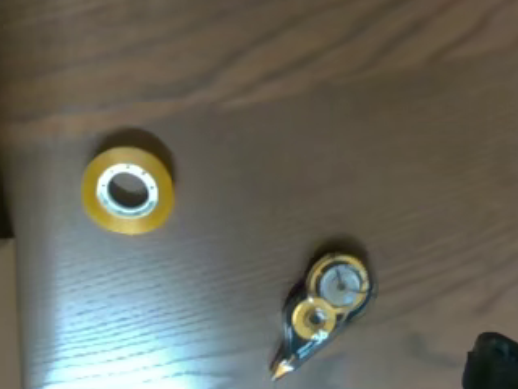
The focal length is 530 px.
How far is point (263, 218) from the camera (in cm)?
34.9
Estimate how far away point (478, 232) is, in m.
0.361
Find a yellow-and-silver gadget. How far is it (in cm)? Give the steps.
Location: (316, 307)
Endpoints: (278, 345), (363, 260)
Size in pixels = sqrt((363 - 278)**2 + (345 - 260)**2) = 120 px
Real size ~ 8.1 cm
Depth = focal length * real size / size in pixels = 530 * 8.1 / 120 = 35.8 cm
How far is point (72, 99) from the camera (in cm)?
33.3
